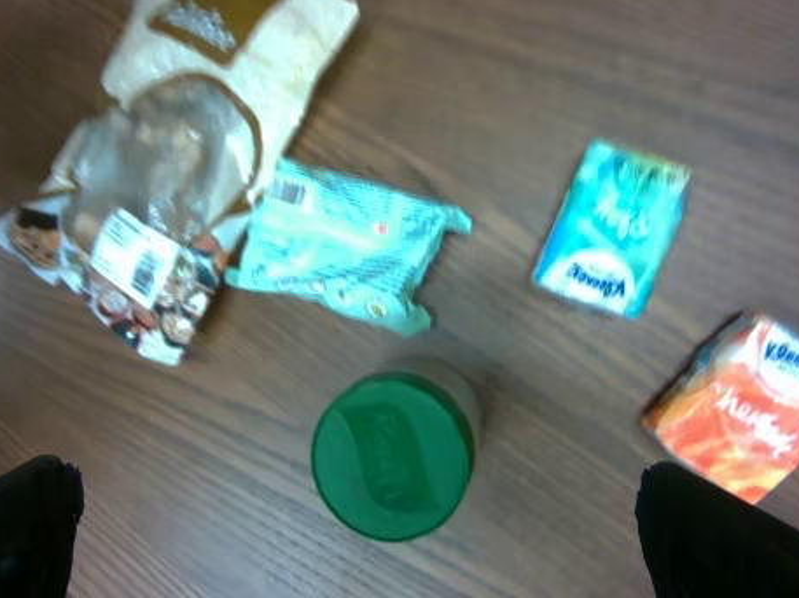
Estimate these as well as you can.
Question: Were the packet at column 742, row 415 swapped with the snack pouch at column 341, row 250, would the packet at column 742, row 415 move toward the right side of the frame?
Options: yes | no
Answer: no

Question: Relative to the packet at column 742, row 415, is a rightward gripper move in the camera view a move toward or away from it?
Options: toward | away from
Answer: toward

